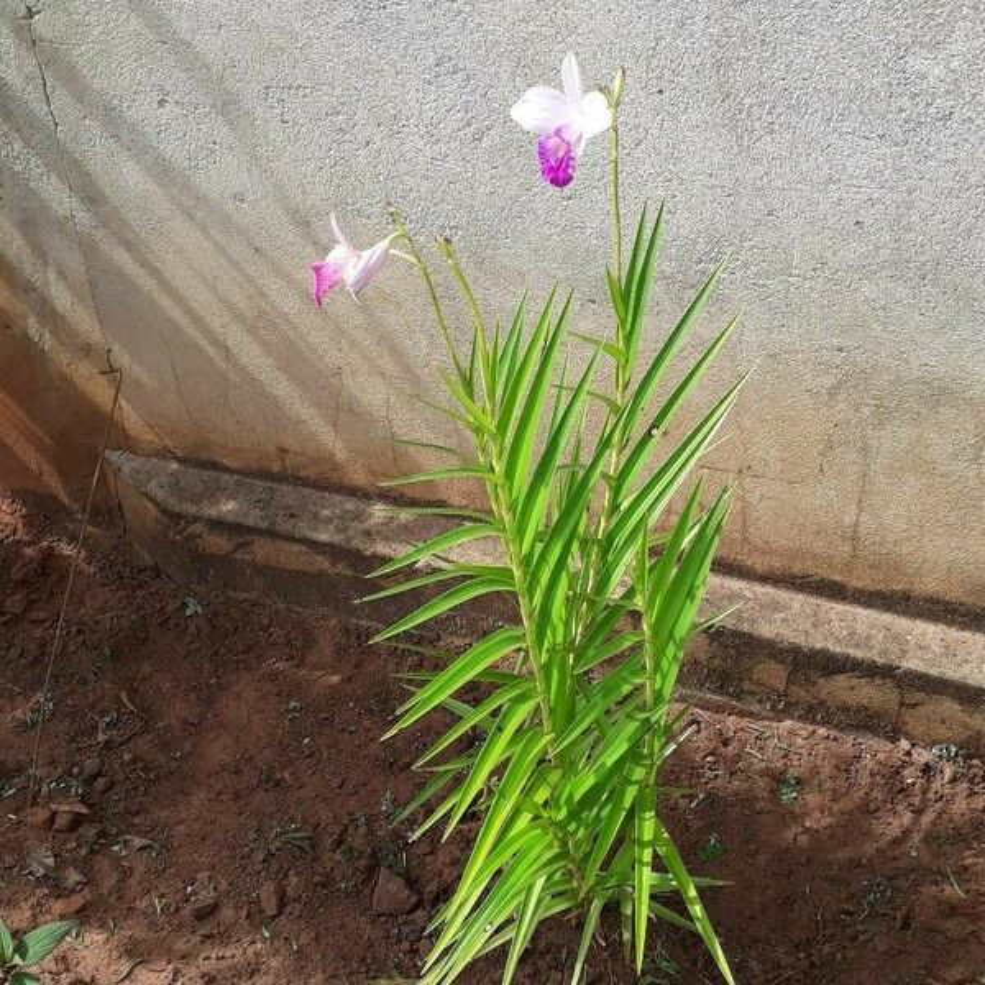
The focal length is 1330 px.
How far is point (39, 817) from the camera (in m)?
2.805
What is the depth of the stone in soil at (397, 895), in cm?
253.3
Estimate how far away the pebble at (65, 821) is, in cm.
278.9
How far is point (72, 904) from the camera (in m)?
2.656
